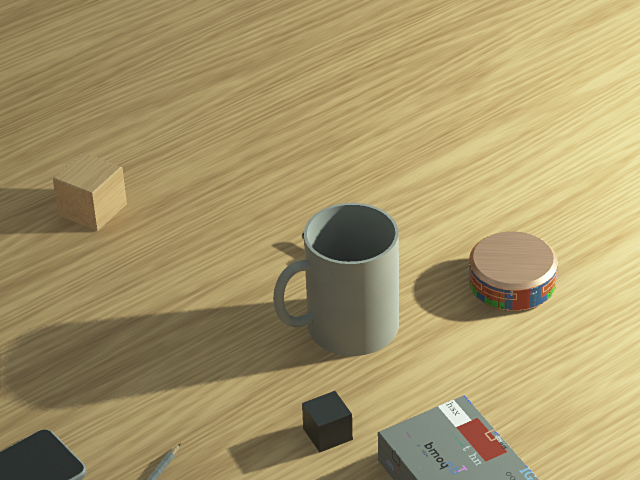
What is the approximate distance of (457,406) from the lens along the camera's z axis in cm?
165.8

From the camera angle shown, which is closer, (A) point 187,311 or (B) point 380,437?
(B) point 380,437

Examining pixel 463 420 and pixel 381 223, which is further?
pixel 381 223

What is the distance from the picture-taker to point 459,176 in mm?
1966

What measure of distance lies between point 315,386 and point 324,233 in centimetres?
14.4

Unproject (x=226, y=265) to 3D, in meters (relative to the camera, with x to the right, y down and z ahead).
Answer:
(-0.093, 0.025, 1.869)

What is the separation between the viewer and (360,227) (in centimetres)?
177.2

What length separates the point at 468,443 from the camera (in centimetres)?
162.4

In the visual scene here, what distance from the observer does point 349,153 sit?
6.566ft

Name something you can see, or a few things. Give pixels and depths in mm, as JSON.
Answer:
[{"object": "mug", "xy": [347, 290], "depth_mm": 1712}, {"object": "block", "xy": [327, 421], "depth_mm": 1655}]

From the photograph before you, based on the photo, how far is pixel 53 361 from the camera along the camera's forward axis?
5.813 feet

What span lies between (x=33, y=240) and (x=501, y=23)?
622 mm

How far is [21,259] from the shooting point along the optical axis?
1885 mm

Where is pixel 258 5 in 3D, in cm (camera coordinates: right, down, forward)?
(-7.3, -27.6, 222.3)

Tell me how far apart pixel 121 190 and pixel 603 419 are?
0.556 meters

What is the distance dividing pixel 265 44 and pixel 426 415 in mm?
654

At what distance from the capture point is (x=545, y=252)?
71.51 inches

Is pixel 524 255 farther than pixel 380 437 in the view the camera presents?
Yes
